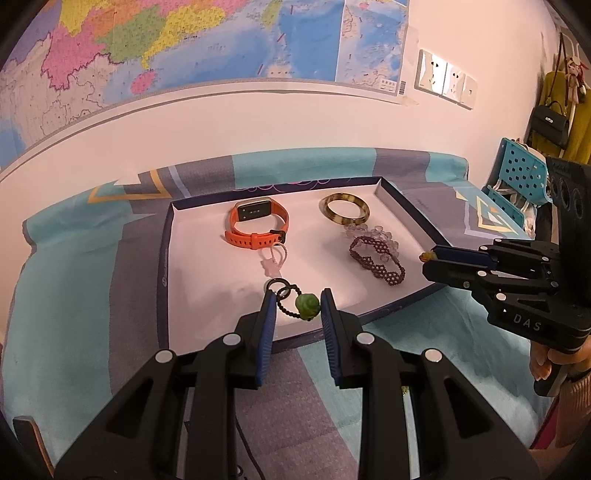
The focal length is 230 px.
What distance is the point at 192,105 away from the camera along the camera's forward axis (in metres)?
0.244

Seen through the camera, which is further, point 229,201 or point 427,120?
point 427,120

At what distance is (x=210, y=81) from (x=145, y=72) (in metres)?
0.094

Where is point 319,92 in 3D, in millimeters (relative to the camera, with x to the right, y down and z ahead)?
(34, -222, 294)

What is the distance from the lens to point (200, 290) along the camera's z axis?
19.1cm

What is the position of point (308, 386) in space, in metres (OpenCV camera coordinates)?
(0.009, 0.110, 0.143)

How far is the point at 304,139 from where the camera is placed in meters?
0.338

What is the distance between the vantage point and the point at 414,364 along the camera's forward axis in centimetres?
6.6

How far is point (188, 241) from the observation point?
0.234 meters

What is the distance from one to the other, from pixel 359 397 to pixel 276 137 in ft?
1.114

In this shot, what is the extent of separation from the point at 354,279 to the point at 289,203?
0.131 m

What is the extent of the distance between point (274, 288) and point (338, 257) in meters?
0.077

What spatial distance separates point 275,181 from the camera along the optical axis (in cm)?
34.3

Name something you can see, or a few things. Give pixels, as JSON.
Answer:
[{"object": "green bead bracelet", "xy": [307, 305]}]

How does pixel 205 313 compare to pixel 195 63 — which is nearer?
pixel 205 313

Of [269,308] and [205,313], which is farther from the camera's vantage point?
[205,313]

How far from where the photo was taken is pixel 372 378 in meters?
0.057

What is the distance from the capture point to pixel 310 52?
0.803 ft
